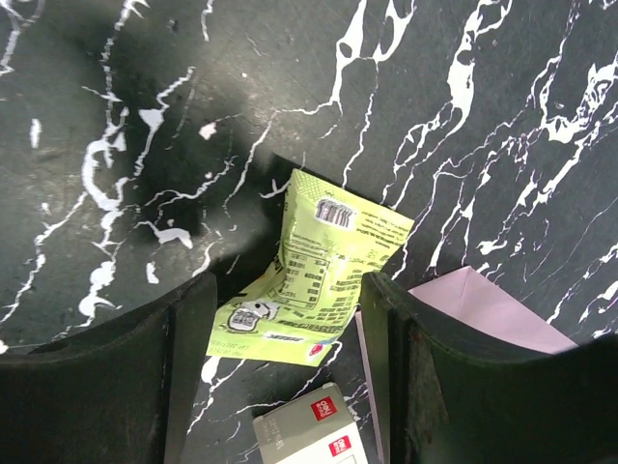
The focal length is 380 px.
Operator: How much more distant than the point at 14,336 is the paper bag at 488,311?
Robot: 1.7 inches behind.
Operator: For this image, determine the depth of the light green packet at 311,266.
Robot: About 6.7 inches.
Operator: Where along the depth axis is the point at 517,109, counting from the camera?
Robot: The camera is 7.9 inches from the point at 517,109.
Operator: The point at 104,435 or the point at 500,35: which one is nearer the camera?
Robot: Going with the point at 104,435.
